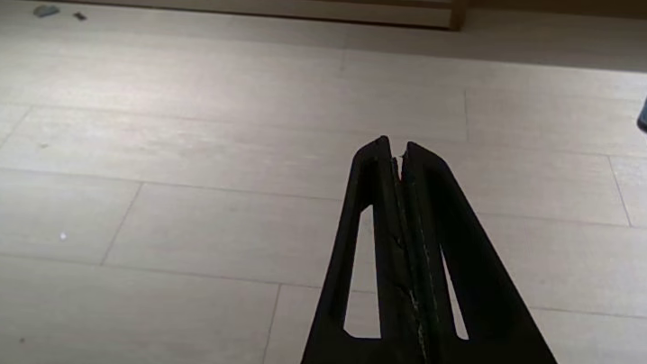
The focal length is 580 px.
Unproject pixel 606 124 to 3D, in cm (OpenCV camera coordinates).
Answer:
(61.1, -12.3, 122.2)

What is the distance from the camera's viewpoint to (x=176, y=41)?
1.453 m

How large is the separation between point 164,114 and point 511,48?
847 millimetres

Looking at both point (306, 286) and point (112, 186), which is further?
point (112, 186)

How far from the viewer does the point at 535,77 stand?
1.346 m

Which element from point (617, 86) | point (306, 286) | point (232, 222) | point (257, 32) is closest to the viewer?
point (306, 286)

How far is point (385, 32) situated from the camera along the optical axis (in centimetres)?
148.5

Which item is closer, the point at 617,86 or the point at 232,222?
the point at 232,222

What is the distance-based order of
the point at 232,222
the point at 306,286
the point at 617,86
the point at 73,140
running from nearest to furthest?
1. the point at 306,286
2. the point at 232,222
3. the point at 73,140
4. the point at 617,86

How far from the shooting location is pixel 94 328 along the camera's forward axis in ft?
2.907

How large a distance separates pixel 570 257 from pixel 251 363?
0.552 metres

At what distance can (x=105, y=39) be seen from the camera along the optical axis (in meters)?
1.465

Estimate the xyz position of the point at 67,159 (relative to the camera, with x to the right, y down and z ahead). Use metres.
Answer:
(-0.491, -0.043, 1.150)

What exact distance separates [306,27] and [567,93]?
660 millimetres

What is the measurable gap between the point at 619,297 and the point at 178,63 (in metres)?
1.049

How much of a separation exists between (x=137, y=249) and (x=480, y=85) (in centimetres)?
81.9

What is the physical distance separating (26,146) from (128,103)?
217mm

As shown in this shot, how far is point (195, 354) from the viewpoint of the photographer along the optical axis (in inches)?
33.52

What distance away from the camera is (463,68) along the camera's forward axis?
137.7 cm

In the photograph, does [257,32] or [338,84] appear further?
[257,32]

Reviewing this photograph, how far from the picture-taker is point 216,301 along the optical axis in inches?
36.12

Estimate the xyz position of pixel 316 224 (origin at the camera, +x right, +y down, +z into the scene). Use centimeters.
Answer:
(-0.9, 7.5, 102.7)

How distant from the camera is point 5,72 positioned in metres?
1.362
